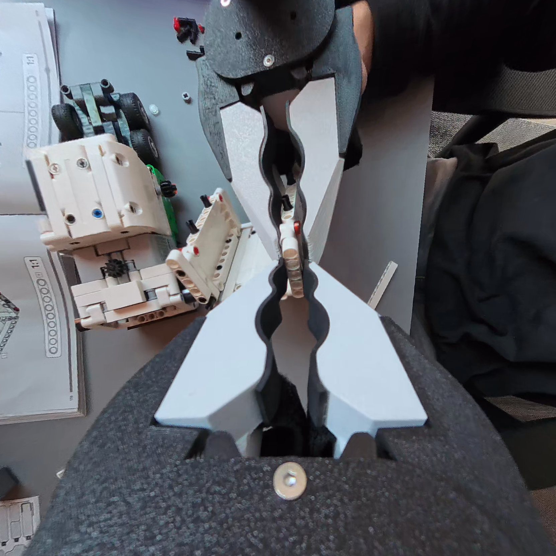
**Which of point 450,177 or point 474,355 is the shorter distance from the camera?
[A] point 450,177
[B] point 474,355**
[B]

**Report the depth value at point 469,434.
[A] 0.030 m
[B] 0.104 m
[C] 0.016 m
[D] 0.056 m**
[D]

**For this image, determine the depth of point 21,304.
[A] 0.262 m
[B] 0.441 m
[C] 0.155 m
[D] 0.744 m**
[A]

**Does the camera see point 380,76 from a shorter distance than point 123,275?
[A] Yes
[B] No**
[B]

